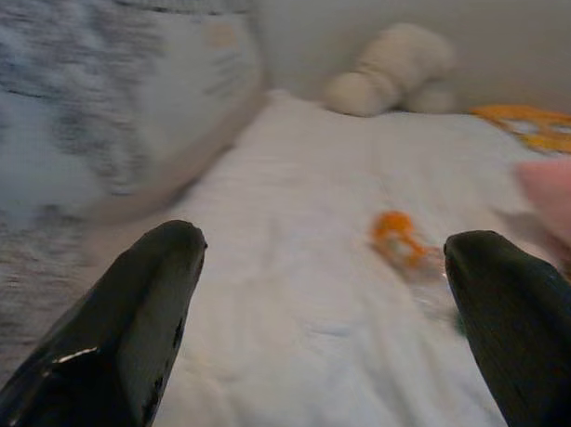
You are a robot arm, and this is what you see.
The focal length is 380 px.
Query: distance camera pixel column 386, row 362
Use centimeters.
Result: 35 centimeters from the camera.
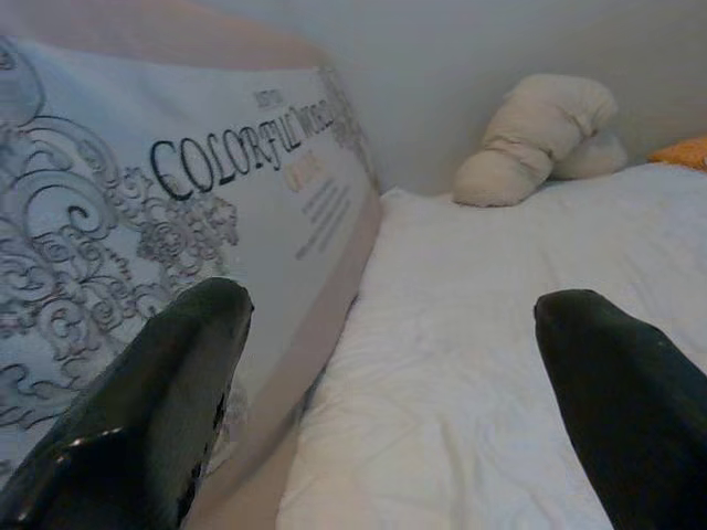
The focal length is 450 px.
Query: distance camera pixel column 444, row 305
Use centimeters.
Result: 66 centimeters from the camera.
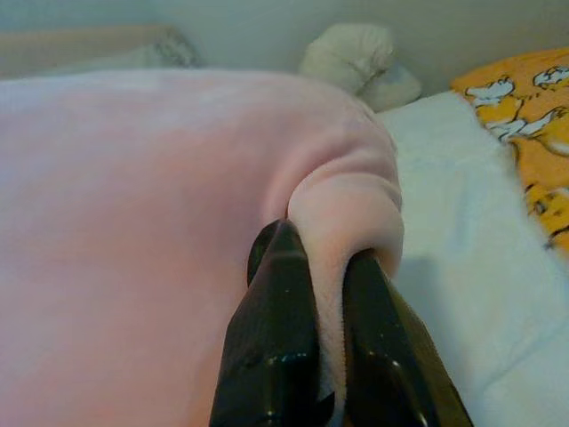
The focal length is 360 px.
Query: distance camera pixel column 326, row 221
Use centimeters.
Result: 8 centimeters from the camera.
